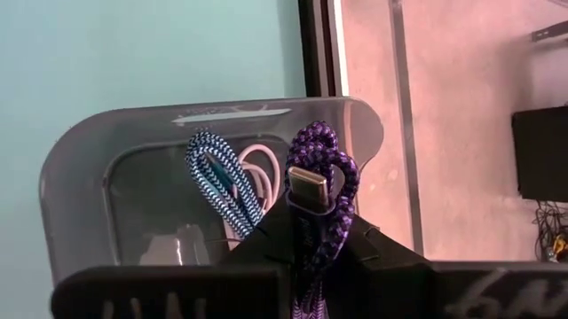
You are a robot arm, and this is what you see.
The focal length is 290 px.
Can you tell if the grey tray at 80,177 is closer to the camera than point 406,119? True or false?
True.
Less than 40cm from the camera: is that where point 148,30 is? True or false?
True.
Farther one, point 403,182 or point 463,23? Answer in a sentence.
Comparing point 403,182 with point 463,23, the object at greater depth is point 463,23.
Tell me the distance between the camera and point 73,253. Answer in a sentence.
From the viewpoint of this photo, point 73,253 is 15.2cm away.
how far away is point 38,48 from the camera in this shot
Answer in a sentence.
The camera depth at point 38,48 is 14.4cm.
